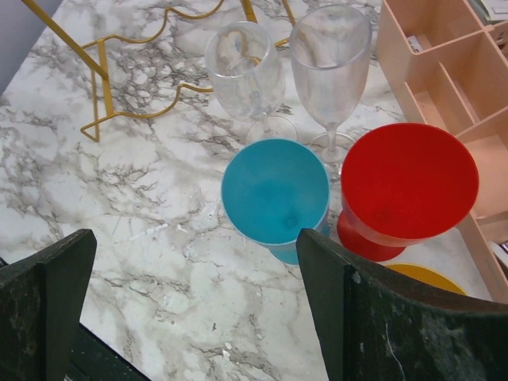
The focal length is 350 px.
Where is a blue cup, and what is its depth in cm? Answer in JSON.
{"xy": [275, 186], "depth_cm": 32.8}
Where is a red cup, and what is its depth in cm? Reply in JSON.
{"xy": [409, 178], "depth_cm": 24.6}
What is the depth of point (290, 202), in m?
0.344
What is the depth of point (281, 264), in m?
0.400
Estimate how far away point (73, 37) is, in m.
0.651
